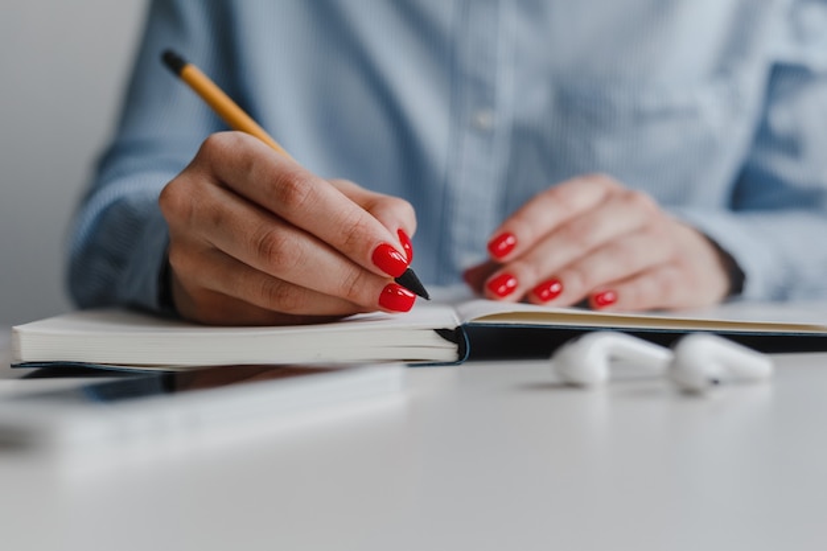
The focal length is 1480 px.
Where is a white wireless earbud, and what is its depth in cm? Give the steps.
Pixel: (601, 353)
Opposite edges: (551, 362), (670, 350)
Span in pixels = √((670 − 551)² + (362 − 350)²) = 120 px
Real span ≈ 3.8 cm
Distance = focal length × real span / span in pixels = 1480 × 3.8 / 120 = 46.9 cm
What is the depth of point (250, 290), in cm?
53.1
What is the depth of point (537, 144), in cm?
83.1
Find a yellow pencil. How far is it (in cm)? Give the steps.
Pixel: (249, 127)
Opposite edges: (167, 50), (426, 293)
Span in pixels = √((426 − 167)² + (293 − 50)²) = 355 px
Real span ≈ 14.4 cm
Distance = focal length × real span / span in pixels = 1480 × 14.4 / 355 = 60.0 cm
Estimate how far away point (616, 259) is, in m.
0.607
